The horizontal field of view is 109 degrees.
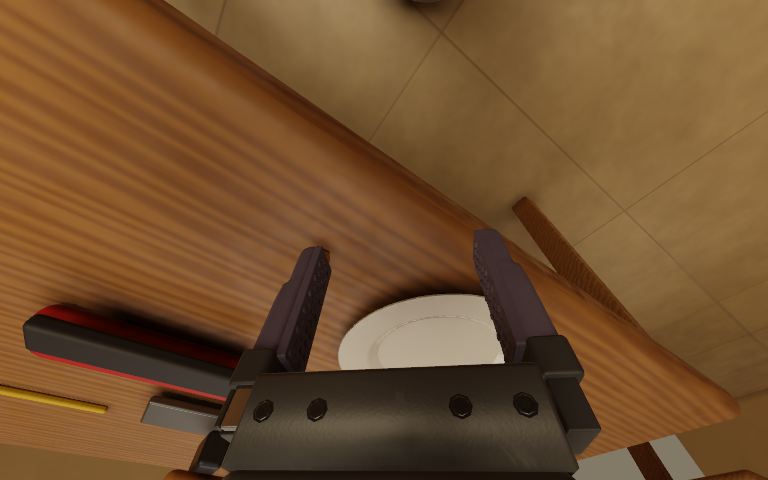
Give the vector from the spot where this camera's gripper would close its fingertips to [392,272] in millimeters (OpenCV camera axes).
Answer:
(2, 25, 130)

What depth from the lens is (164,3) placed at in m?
0.168

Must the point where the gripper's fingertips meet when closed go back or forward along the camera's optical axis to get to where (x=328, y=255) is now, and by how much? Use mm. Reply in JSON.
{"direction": "forward", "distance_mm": 112}

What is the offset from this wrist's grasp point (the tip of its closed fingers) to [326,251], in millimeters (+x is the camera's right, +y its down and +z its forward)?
(-57, 5, 111)

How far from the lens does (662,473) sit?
1153 mm

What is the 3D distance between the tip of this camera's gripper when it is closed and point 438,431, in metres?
0.082

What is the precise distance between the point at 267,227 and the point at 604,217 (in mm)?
1357

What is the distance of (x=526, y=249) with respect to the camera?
4.063ft

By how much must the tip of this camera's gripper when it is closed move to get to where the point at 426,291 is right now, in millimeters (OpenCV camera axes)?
(36, 46, 147)

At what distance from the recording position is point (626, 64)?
80.8 cm

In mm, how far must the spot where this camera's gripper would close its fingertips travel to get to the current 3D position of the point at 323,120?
123

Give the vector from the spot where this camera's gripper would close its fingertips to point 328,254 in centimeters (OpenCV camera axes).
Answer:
(-5.5, 0.7, 11.1)

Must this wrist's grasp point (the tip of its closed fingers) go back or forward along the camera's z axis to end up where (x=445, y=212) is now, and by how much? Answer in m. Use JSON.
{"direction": "forward", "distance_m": 0.101}

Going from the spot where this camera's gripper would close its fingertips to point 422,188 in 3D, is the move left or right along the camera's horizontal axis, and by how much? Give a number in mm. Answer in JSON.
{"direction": "right", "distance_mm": 25}

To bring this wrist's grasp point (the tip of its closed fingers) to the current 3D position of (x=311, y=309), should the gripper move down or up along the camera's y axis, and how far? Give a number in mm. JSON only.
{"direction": "down", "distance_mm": 22}

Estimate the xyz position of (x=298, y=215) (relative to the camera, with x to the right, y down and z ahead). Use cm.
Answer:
(-6.8, -2.0, 22.0)

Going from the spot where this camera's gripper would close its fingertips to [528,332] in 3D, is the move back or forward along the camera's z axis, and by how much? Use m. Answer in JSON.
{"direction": "back", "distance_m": 0.052}

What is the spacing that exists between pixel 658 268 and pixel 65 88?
190.6cm
